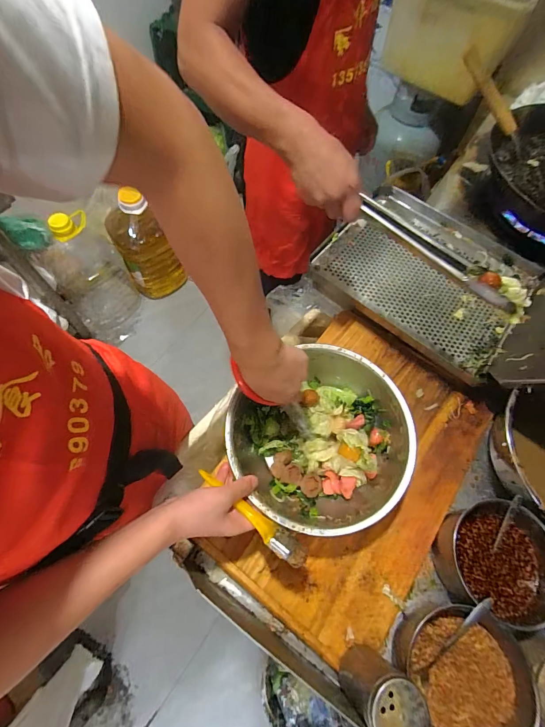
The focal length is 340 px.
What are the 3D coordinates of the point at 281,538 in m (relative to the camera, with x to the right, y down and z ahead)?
(0.010, 0.209, 0.411)

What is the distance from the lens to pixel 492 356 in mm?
601

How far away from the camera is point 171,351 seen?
1.495 m

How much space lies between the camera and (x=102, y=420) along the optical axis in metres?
0.354

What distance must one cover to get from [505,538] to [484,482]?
92 millimetres

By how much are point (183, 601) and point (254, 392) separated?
1.012m

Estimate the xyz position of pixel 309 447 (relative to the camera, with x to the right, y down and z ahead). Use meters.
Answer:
(0.058, 0.132, 0.542)

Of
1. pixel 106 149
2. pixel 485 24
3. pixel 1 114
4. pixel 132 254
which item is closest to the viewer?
pixel 1 114

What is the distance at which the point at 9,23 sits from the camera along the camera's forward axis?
5.62 inches

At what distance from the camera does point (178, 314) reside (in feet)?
5.013

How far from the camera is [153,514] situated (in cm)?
38.4

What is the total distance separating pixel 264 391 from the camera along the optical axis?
17.75 inches

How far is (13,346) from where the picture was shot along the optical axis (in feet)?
0.774

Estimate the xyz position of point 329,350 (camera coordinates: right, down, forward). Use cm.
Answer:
(9.2, -2.0, 55.4)

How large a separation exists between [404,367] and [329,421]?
0.620ft

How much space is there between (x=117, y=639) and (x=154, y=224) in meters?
1.431

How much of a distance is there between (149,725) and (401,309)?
4.410ft

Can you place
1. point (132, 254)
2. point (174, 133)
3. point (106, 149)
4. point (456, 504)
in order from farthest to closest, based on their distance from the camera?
point (132, 254) → point (456, 504) → point (174, 133) → point (106, 149)

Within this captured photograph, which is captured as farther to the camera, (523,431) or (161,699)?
(161,699)

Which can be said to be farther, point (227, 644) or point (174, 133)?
point (227, 644)

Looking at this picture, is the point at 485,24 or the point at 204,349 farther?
the point at 204,349

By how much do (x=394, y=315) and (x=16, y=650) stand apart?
65.7 centimetres

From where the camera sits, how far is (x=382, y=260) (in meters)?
0.690
